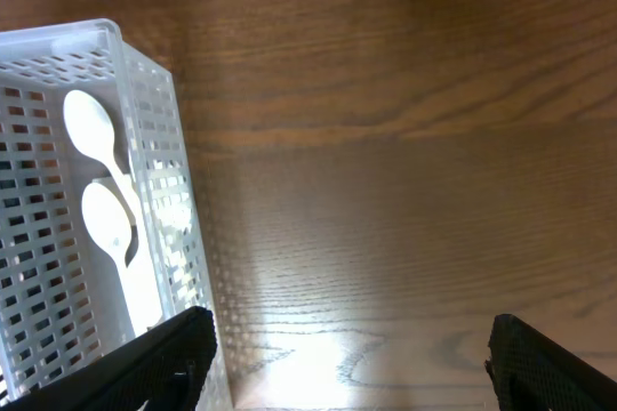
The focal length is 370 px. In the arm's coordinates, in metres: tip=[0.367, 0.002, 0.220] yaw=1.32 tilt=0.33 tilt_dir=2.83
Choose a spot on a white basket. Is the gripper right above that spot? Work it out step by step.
White basket: pixel (57, 309)
Spot straight below the gripper: (345, 218)
Error right in the image: about -0.230 m
Error up in the image: about -0.071 m
Image right, in the arm's axes = (cos(yaw), sin(yaw)) = (cos(1.32), sin(1.32)) = (0.248, 0.969)
Image up, in the arm's axes = (-sin(yaw), cos(yaw)) = (-0.969, 0.248)
Move = error right * image right + error up * image up = -0.230 * (0.248, 0.969) + (-0.071) * (-0.969, 0.248) = (0.012, -0.240) m
Goal = tip + move = (0.367, 0.002) + (0.012, -0.240) = (0.379, -0.238) m
Length of the move = sqrt(0.012^2 + (-0.240)^2) = 0.240 m
Lined up (within 0.02 m)? 0.240 >= 0.02, so no
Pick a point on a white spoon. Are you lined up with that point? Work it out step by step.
White spoon: pixel (103, 211)
Spot straight below the gripper: (345, 218)
Error right in the image: about -0.203 m
Error up in the image: about 0.006 m
Image right, in the arm's axes = (cos(yaw), sin(yaw)) = (cos(1.32), sin(1.32)) = (0.248, 0.969)
Image up, in the arm's axes = (-sin(yaw), cos(yaw)) = (-0.969, 0.248)
Move = error right * image right + error up * image up = -0.203 * (0.248, 0.969) + 0.006 * (-0.969, 0.248) = (-0.056, -0.195) m
Goal = tip + move = (0.367, 0.002) + (-0.056, -0.195) = (0.311, -0.193) m
Length of the move = sqrt((-0.056)^2 + (-0.195)^2) = 0.203 m
Lined up (within 0.02 m)? 0.203 >= 0.02, so no
